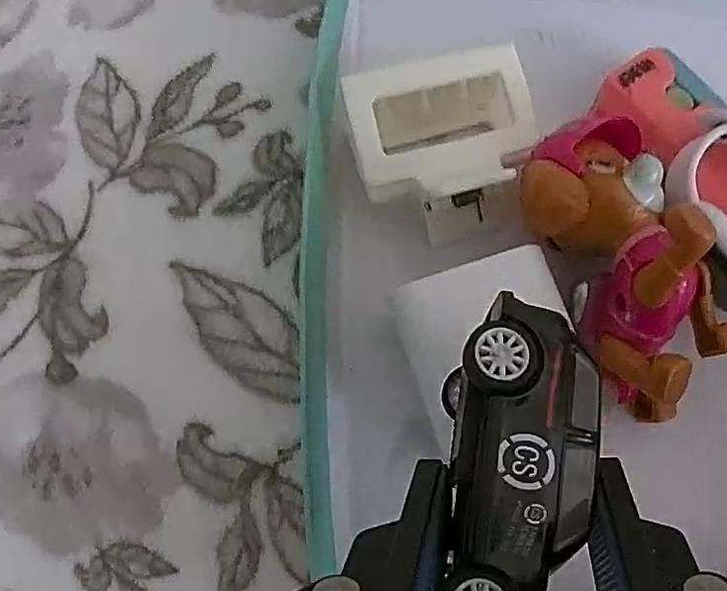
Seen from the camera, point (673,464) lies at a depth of 15.3 centimeters.
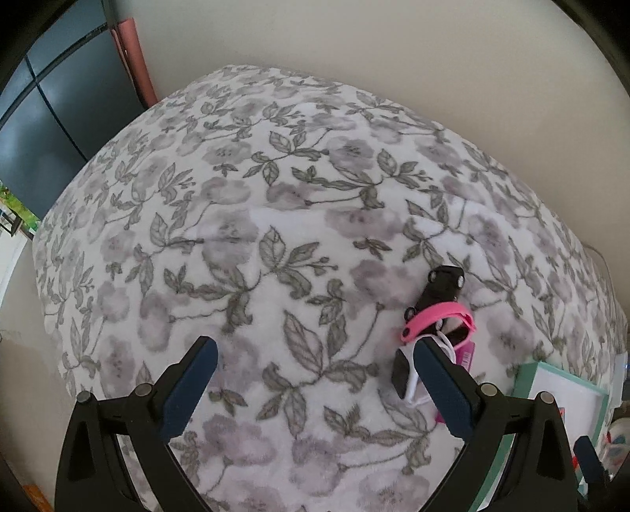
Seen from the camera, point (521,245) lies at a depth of 22.9 centimeters.
